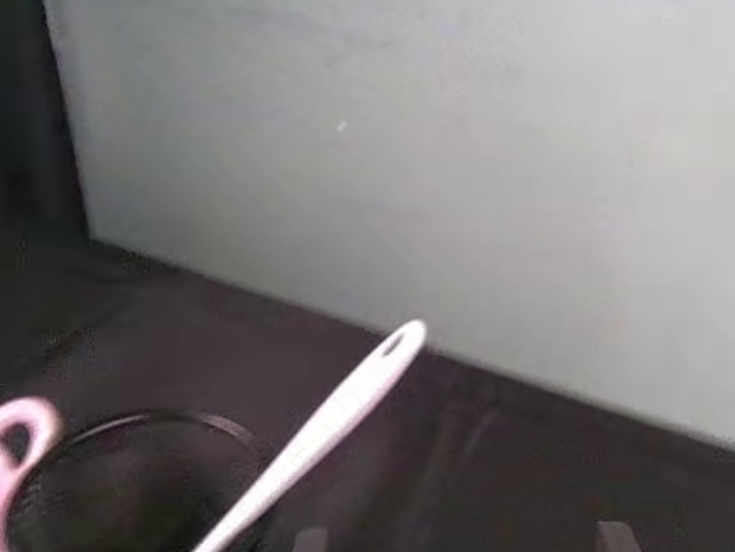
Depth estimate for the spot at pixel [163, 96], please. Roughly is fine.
about 88 centimeters
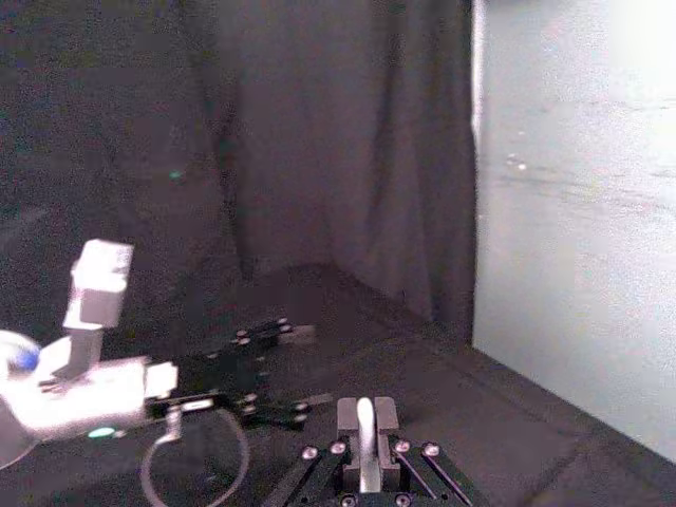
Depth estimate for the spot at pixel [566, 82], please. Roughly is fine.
about 65 centimeters
